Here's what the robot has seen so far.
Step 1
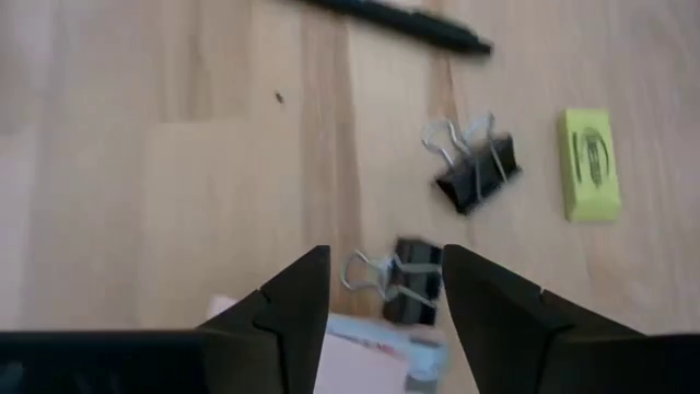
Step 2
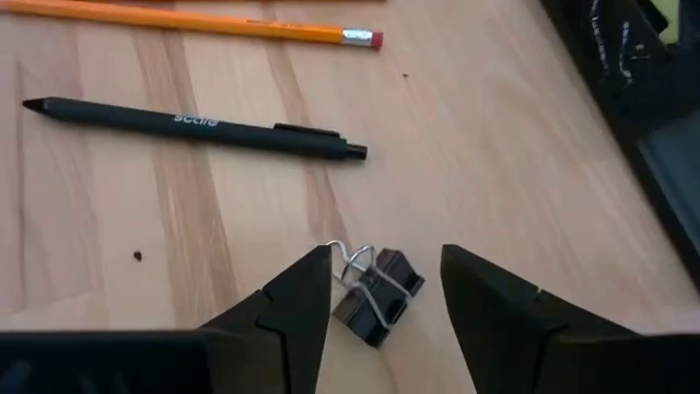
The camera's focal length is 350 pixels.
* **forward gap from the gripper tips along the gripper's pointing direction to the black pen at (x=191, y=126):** 54 mm
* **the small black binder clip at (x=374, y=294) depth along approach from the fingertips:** 12 mm
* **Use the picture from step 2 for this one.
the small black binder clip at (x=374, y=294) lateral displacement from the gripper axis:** left 2 mm
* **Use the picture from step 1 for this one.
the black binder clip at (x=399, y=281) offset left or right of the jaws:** right 8 mm
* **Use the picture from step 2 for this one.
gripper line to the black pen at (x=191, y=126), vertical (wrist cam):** up 32 mm
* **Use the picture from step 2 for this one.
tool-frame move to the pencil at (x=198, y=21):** left 85 mm, up 77 mm, forward 95 mm
